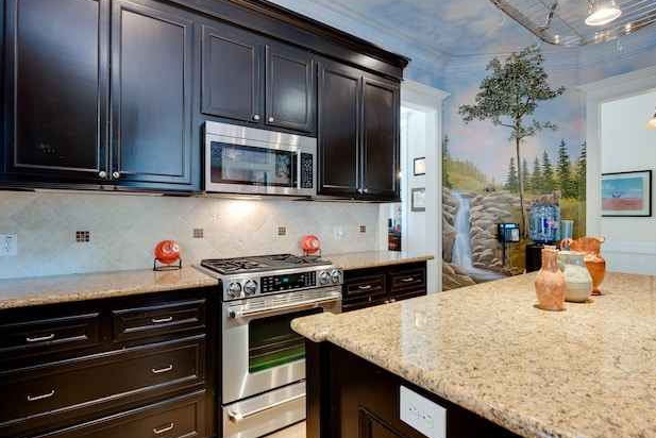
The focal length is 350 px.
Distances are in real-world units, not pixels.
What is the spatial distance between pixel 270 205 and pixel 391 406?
214 cm

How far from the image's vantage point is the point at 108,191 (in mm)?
1978

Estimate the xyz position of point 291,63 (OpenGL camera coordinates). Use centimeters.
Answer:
(-26, 112, -253)

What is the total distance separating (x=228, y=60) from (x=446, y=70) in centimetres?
287

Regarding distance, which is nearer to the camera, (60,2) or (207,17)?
(60,2)

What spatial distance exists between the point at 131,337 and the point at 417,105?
134 inches

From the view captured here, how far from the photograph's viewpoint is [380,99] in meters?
3.09

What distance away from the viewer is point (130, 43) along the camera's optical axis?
194 cm

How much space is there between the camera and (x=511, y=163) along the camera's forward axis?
388cm

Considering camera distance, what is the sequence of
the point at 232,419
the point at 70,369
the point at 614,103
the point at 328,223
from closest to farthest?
the point at 70,369, the point at 232,419, the point at 328,223, the point at 614,103

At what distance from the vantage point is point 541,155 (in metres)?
3.81

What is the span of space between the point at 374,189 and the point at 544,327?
206 centimetres

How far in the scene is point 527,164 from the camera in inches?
151

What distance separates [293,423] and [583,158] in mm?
3813

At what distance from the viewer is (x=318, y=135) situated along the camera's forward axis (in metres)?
2.67

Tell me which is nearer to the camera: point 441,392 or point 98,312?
point 441,392

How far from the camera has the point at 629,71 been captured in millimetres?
3427

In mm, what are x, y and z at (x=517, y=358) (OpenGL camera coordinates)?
(463, -342, -850)

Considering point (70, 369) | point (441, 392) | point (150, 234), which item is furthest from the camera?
point (150, 234)

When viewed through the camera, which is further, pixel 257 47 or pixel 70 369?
pixel 257 47

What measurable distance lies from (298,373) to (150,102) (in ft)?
6.13

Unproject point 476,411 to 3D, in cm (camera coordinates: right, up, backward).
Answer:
(29, -37, -67)

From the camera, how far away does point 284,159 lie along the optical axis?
8.16 ft
